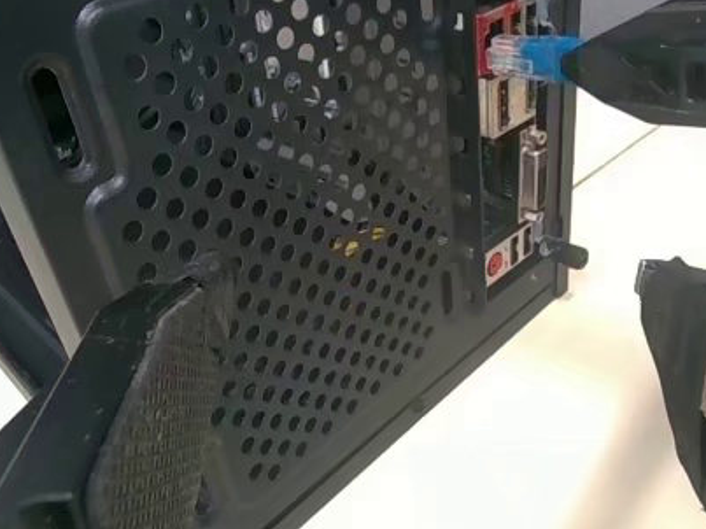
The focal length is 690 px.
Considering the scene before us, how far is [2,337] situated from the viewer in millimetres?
312

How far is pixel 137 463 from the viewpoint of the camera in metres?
0.069

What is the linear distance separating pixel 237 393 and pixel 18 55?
0.323 ft

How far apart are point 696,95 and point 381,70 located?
3.05 inches

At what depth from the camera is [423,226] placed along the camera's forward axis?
0.215 metres

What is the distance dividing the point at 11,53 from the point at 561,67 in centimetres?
14.0

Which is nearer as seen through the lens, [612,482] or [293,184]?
[293,184]

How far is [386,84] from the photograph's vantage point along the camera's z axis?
18.3 centimetres

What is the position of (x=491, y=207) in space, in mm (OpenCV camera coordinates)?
(49, -20, 240)

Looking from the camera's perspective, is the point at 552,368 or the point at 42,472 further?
the point at 552,368

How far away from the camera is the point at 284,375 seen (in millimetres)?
194

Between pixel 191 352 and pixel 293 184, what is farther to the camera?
pixel 293 184

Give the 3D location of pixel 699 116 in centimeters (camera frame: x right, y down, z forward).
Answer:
(7.8, -3.3, 14.9)

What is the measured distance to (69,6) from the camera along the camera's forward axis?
0.404 feet

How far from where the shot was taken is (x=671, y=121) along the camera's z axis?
0.157 meters

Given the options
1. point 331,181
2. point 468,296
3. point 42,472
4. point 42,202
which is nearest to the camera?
point 42,472

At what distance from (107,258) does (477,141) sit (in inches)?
4.80

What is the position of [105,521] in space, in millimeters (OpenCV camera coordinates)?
(-22, 23, 63)

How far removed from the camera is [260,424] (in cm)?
19.4

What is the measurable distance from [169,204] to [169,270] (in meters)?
0.015

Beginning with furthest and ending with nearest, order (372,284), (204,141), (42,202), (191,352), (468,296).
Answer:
(468,296), (372,284), (204,141), (42,202), (191,352)

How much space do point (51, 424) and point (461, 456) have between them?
19.5cm

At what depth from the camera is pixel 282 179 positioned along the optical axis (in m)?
0.170
